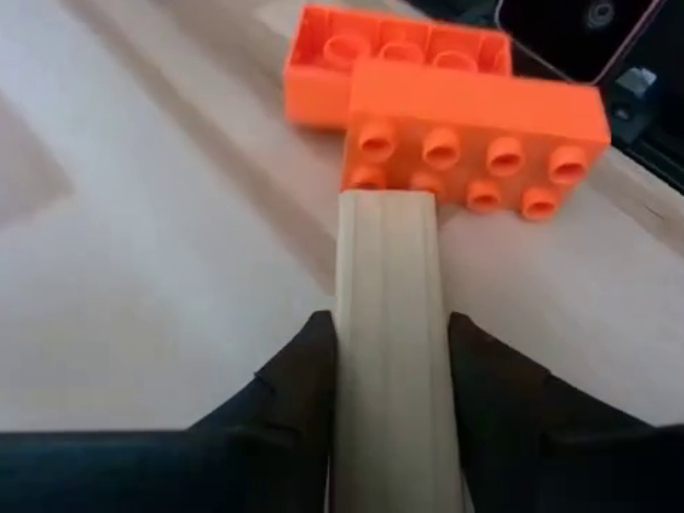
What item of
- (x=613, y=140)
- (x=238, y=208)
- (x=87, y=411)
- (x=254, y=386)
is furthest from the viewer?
(x=613, y=140)

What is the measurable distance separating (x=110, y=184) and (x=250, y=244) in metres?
0.040

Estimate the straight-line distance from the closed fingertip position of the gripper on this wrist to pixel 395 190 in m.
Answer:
0.037

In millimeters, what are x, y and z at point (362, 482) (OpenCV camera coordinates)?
(4, 40, 81)

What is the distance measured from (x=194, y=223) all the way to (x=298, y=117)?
40 mm

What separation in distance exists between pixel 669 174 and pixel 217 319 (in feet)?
0.463

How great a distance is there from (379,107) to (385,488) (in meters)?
0.077

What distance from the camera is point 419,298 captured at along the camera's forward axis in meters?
0.098

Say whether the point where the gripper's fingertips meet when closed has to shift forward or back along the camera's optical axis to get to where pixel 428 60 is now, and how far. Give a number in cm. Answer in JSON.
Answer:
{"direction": "forward", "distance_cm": 1.9}

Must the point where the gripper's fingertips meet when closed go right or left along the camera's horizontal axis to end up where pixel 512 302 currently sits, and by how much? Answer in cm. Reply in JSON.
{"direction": "right", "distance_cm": 3.1}

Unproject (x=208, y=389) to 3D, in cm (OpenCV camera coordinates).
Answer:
(-2.8, 2.8, 9.7)

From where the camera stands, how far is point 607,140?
10.4 centimetres

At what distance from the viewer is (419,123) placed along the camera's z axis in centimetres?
10.3

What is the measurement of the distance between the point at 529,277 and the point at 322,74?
0.241ft

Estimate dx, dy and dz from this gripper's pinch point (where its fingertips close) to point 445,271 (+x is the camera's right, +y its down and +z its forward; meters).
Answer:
(0.015, -0.017, 0.004)

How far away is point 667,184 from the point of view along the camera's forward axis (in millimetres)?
141

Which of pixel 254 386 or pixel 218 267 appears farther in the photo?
pixel 218 267

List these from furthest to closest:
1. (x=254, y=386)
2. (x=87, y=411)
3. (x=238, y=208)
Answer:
(x=238, y=208) > (x=87, y=411) > (x=254, y=386)

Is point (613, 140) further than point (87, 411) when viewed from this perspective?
Yes

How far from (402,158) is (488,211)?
0.093ft

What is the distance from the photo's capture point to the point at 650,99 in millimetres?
153

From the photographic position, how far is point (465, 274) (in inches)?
4.48

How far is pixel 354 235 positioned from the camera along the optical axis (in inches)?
4.16

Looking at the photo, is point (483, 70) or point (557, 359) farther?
point (483, 70)

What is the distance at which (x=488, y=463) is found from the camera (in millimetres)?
76

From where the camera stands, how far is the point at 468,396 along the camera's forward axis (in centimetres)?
8.3

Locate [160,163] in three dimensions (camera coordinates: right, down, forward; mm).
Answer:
(-49, -25, 123)
